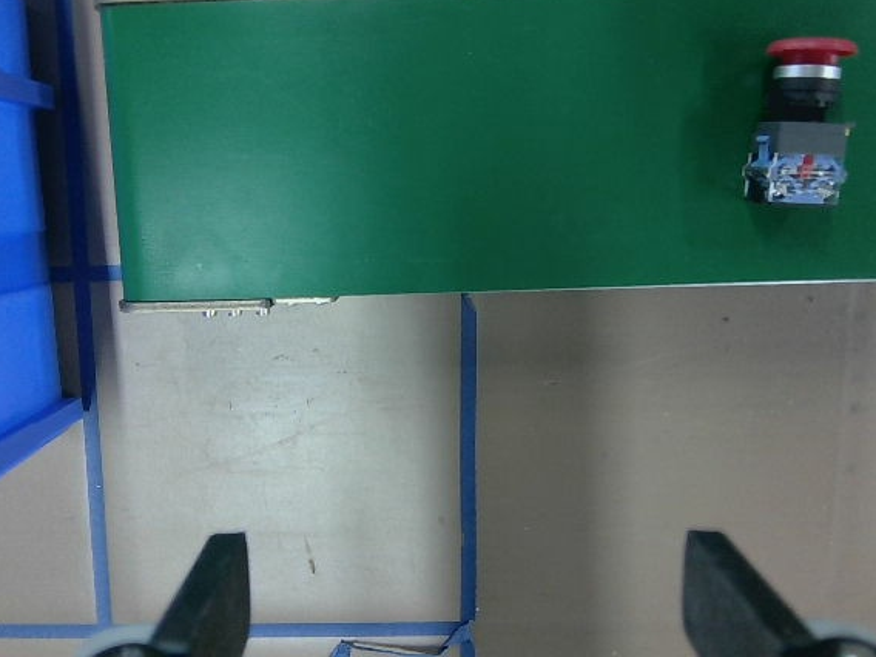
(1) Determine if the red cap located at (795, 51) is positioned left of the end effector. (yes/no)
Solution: No
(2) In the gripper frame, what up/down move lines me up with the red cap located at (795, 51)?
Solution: 15.1 centimeters up
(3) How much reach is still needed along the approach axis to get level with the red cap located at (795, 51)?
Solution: 20.6 centimeters
